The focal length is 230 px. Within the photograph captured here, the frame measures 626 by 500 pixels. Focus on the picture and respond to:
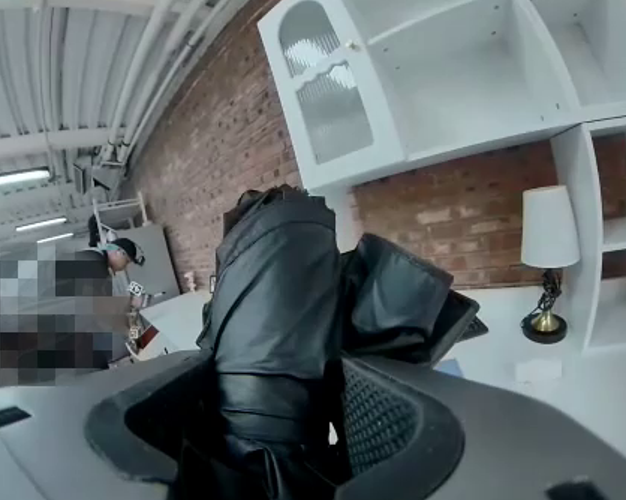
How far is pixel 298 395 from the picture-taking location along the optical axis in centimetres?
7.6

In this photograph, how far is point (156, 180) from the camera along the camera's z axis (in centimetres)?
200.8

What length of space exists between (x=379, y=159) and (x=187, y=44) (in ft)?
4.937

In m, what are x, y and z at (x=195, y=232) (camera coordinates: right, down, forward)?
(-0.979, -0.144, 1.726)

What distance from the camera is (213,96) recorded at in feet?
3.935

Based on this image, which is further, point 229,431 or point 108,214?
point 108,214

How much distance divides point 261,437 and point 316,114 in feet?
2.207

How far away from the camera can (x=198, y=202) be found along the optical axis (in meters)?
1.595

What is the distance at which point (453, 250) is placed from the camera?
0.752 m

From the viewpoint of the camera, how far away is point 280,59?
568 mm

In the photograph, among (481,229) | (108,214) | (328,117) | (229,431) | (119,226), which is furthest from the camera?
(119,226)

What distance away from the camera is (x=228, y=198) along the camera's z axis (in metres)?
1.366

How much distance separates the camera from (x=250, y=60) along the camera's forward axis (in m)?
0.970

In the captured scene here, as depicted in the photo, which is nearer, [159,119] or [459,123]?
[459,123]

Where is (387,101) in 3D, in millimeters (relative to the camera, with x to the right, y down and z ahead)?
(181, -340, 466)

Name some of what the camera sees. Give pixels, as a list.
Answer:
- umbrella (274, 297)

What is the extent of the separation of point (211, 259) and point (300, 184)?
1051 mm

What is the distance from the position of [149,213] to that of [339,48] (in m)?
2.834
